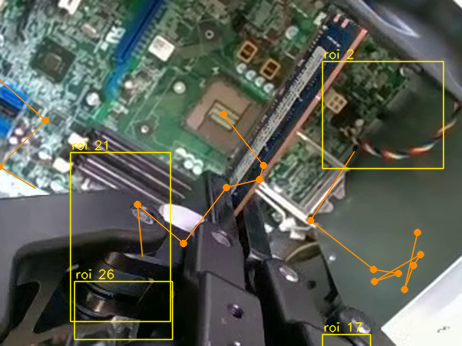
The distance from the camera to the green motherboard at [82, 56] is 32.8 cm.
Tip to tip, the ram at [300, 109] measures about 5.3 cm.
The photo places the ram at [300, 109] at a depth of 13.3 cm.
